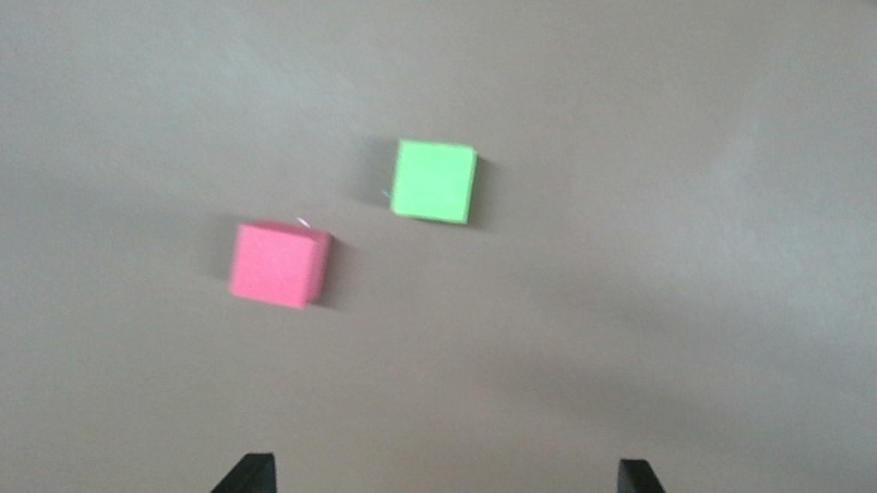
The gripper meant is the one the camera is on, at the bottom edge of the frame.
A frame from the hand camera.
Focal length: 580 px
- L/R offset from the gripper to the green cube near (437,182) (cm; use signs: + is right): -2.9
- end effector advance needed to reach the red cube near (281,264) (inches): 12.4
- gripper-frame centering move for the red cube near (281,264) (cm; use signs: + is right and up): [-15.7, 3.8]
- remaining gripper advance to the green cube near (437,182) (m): 0.318
